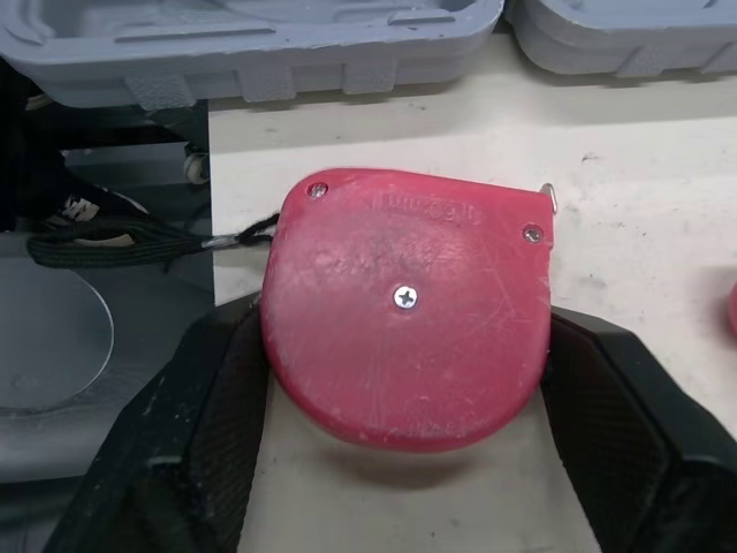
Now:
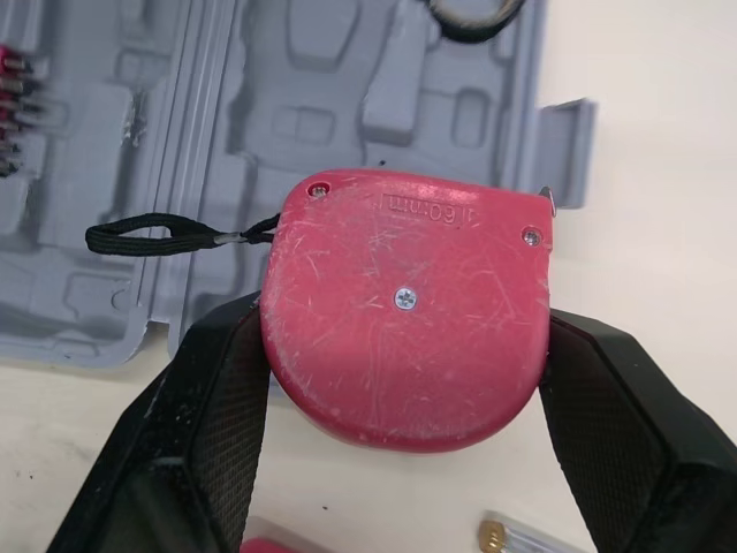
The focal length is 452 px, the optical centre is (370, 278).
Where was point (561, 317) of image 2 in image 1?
on the gripper
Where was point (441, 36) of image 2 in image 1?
out of view
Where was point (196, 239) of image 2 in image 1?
on the gripper
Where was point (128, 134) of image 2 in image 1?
out of view
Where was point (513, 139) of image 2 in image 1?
out of view
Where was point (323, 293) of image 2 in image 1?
moved
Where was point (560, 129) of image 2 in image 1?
out of view
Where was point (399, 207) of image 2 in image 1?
moved
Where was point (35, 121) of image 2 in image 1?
out of view
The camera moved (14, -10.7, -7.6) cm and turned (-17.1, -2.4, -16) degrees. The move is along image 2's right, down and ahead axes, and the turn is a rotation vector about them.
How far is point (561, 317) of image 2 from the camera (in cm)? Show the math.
Same point in image 1: it moves with the camera, so can't triangulate
Estimated depth ≈ 9.1 cm
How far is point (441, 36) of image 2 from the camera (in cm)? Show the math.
Same point in image 1: out of view, so can't triangulate
Estimated depth ≈ 17.7 cm
